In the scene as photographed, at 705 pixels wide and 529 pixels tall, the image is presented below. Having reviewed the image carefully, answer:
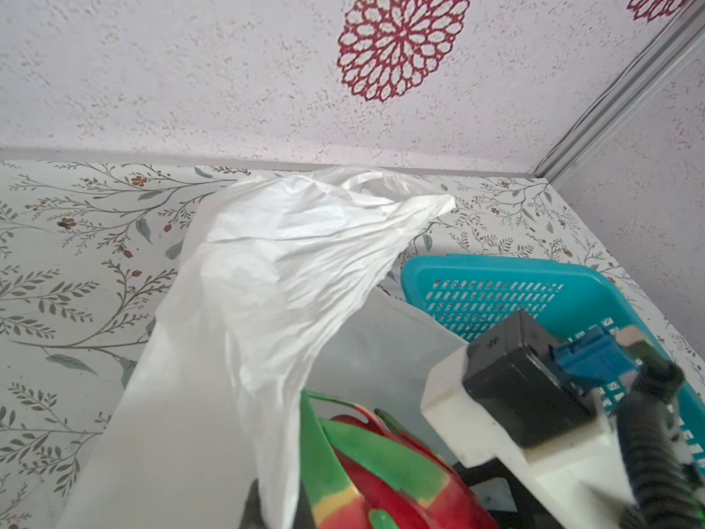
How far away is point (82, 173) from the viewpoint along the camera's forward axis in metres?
0.380

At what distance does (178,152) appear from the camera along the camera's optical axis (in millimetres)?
479

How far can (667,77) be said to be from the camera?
2.396ft

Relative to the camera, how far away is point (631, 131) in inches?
30.66

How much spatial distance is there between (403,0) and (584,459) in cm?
48.5

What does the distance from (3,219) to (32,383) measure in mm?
162

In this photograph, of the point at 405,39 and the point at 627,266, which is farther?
the point at 627,266

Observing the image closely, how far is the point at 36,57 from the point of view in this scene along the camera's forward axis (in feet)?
1.101

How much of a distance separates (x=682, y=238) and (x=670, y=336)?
161 mm

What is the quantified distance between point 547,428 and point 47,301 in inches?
13.98

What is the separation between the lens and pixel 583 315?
0.463 m

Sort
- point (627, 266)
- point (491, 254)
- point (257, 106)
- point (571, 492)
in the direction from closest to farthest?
point (571, 492) → point (257, 106) → point (491, 254) → point (627, 266)

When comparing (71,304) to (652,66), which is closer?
(71,304)

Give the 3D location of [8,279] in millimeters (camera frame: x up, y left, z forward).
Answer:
(-12, 293, 285)

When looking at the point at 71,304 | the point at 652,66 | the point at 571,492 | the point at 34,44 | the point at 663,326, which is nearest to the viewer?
the point at 571,492

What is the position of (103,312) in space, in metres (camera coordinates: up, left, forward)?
(-0.039, 0.218, 0.307)

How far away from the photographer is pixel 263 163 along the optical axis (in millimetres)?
533

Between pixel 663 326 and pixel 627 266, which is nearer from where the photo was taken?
pixel 663 326

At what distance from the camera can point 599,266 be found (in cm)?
71.1

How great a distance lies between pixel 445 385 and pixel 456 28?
52.4 centimetres

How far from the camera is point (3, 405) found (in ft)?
0.774

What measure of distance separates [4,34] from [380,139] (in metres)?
0.478

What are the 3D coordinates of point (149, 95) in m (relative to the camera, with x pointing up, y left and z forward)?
(0.180, 0.233, 0.415)
